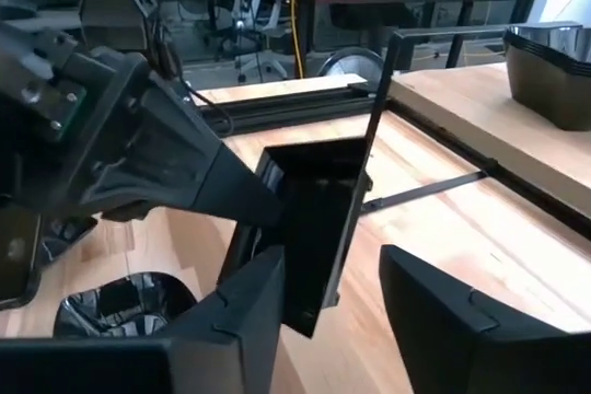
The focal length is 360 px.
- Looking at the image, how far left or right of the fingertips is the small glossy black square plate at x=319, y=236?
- 0.5 cm left.
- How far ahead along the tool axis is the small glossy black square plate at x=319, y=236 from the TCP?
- Around 1.8 cm forward.
